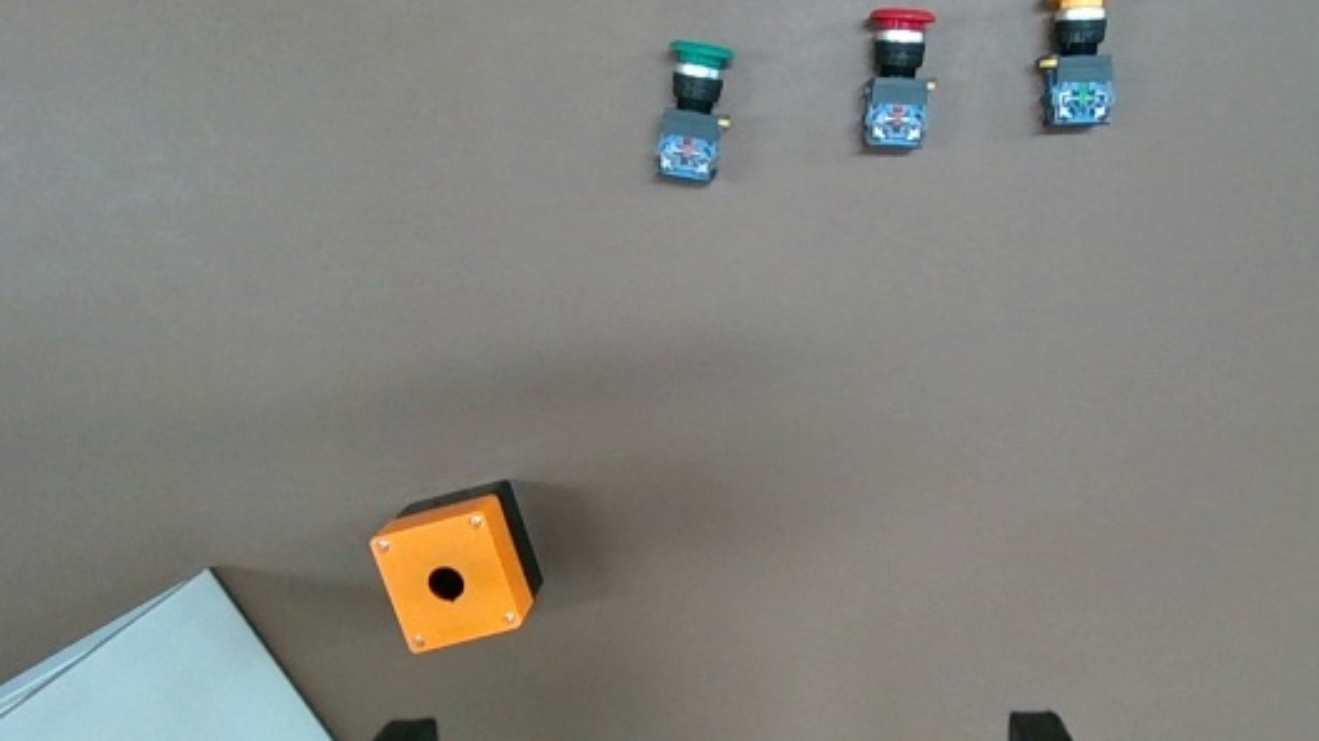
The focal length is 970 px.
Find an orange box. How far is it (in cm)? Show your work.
Location: (452, 557)
Endpoints: (434, 499), (480, 636)
Span in the image = √((480 − 434)² + (636 − 499)²) = 145 px
Actual span ≈ 8.9 cm
Distance from the camera = focal length × actual span ÷ span in the image = 970 × 8.9 ÷ 145 = 59.5 cm
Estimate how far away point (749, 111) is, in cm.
58.1
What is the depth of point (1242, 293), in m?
0.611
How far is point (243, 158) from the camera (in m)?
0.580
